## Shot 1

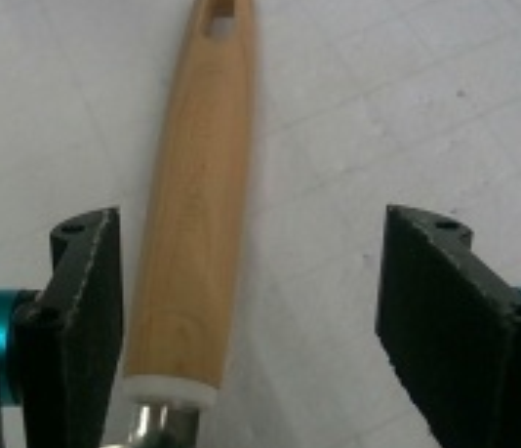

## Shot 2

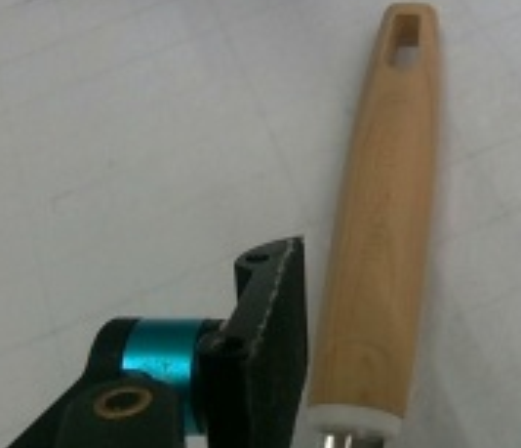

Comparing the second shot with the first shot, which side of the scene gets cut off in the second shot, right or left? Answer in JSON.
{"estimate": "right"}

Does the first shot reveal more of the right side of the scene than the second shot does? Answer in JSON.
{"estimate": "yes"}

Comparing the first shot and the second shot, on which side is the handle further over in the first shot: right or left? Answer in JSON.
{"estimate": "left"}

